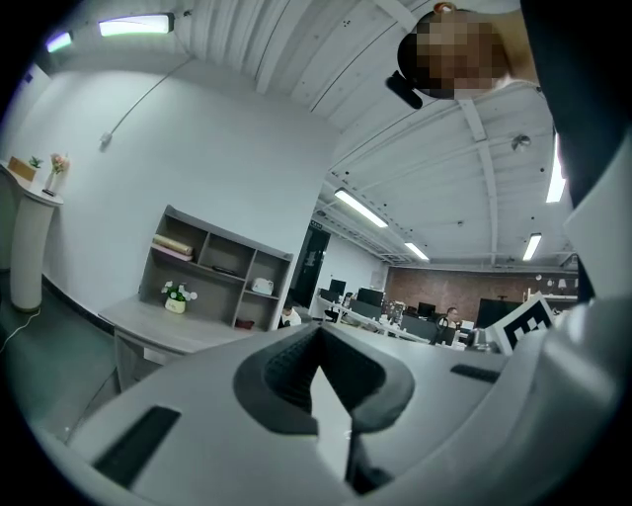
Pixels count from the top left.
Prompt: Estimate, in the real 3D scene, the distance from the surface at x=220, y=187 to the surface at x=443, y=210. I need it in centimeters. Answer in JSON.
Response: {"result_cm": 323.3}

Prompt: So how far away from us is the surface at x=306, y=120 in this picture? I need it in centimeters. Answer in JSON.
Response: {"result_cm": 123.4}

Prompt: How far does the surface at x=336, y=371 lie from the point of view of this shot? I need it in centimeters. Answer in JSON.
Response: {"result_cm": 8.3}

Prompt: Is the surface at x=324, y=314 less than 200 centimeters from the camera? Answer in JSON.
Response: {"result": false}

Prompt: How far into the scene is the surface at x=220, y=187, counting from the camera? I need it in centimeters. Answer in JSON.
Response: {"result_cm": 87.6}

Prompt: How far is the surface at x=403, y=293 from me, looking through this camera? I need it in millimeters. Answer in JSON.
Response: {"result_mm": 4798}

